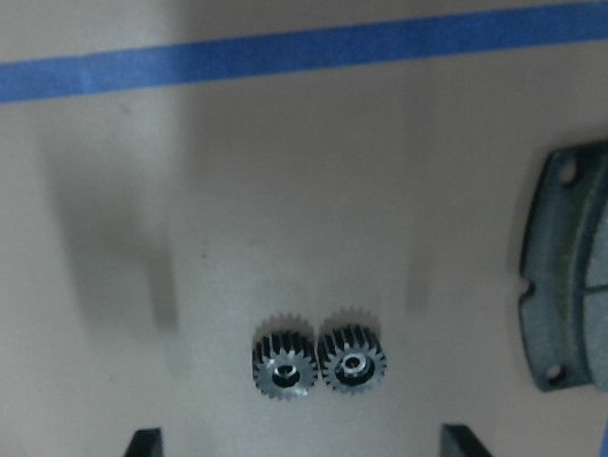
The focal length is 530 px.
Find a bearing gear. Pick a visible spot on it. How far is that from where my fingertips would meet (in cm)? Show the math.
Where the fingertips would meet: at (299, 445), depth ~ 16.0 cm
Bearing gear: at (352, 361), depth ~ 18.0 cm
Ahead = object depth - fingertip depth = 18.0 - 16.0 = 2.0 cm
Right of the fingertips ~ 2.0 cm
Down from the fingertips ~ -2.1 cm
Straight-line distance = sqrt(ahead**2 + right**2 + down**2) = sqrt(2.0**2 + 2.0**2 + (-2.1)**2) = 3.5 cm
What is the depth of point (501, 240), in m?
0.168
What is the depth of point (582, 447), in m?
0.209
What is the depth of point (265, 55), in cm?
14.1
